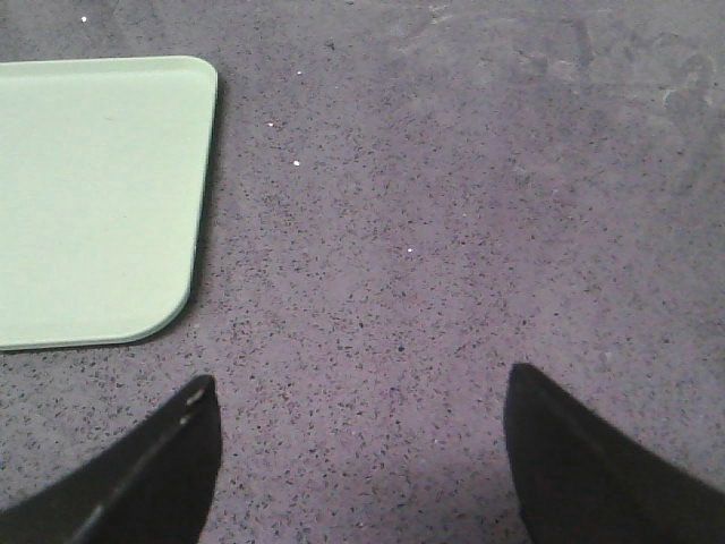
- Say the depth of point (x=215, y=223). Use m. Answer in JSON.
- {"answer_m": 0.369}
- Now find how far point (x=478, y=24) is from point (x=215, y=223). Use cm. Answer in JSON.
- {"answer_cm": 31.4}
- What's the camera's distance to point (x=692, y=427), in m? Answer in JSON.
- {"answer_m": 0.283}
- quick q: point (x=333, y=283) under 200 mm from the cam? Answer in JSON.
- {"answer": false}
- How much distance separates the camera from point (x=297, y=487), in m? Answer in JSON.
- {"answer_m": 0.267}
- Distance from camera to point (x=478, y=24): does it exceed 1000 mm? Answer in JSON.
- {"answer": false}
